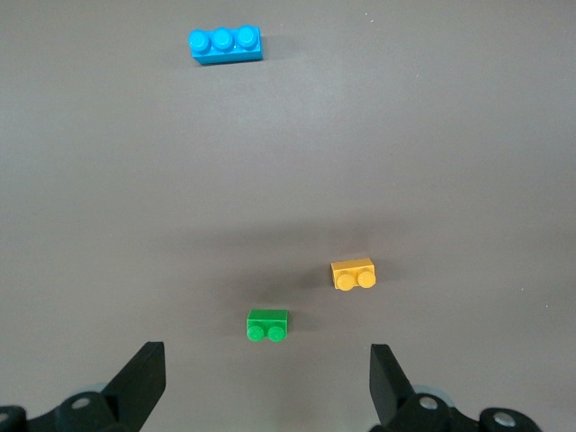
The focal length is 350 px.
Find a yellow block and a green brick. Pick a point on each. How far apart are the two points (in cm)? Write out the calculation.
Yellow block: pixel (351, 274), depth: about 52.4 cm
Green brick: pixel (265, 323), depth: about 54.5 cm
Difference across the image: about 15.4 cm
Depth difference = 54.5 - 52.4 = 2.1 cm
Total distance = sqrt(difference across the image^2 + depth difference^2) = sqrt(15.4^2 + 2.1^2) = 15.5 cm
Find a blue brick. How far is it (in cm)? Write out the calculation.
Position in the image: (220, 45)
Edge pixels: (189, 47), (260, 42)
Apparent span = sqrt((260 - 189)^2 + (47 - 42)^2) = 71 px
True span: about 9.4 cm
Distance = focal length * true span / apparent span = 350 * 9.4 / 71 = 46.3 cm
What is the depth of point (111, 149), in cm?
52.8
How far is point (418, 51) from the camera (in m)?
0.50
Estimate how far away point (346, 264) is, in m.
0.54
